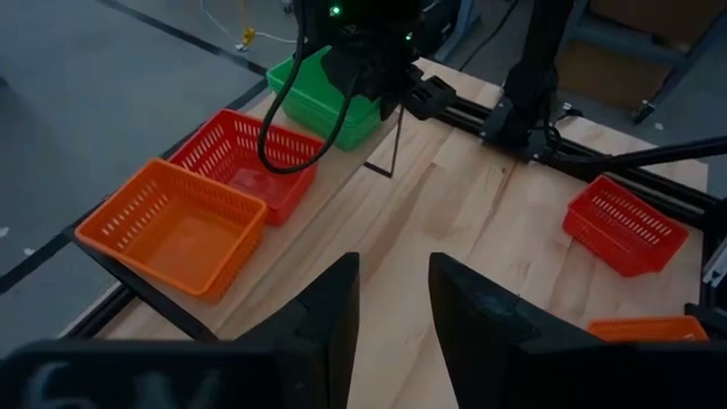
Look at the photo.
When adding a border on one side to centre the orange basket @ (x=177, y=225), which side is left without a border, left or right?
right

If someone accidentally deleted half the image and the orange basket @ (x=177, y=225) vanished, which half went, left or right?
left

